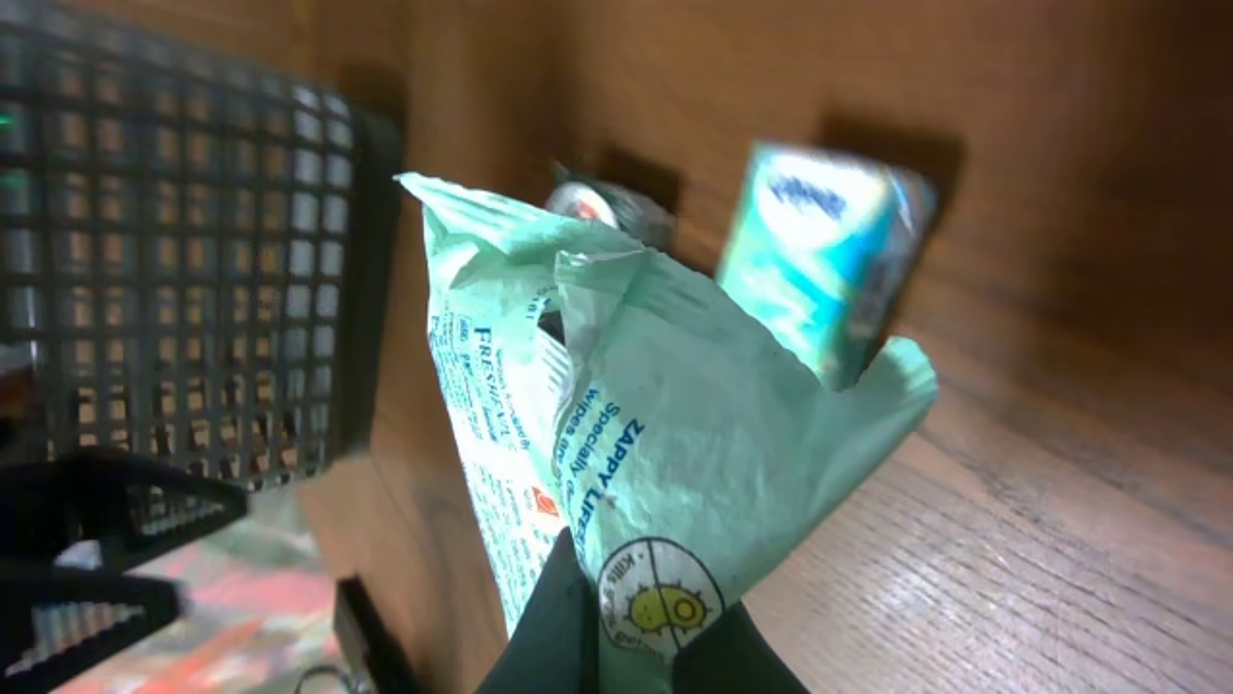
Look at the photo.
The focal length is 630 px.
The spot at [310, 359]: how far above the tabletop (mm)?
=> It's 62 millimetres up.
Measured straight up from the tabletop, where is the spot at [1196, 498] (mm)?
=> Its height is 0 millimetres.
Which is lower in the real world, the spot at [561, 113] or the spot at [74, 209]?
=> It's the spot at [561, 113].
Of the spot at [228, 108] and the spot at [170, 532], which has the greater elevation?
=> The spot at [170, 532] is higher.
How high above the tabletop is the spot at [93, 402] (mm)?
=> Its height is 204 millimetres.
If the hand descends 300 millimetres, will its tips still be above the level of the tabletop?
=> No
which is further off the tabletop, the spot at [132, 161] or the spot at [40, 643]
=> It's the spot at [40, 643].
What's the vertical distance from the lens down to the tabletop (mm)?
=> It's 199 millimetres up.
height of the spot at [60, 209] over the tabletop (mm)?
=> It's 216 millimetres up.
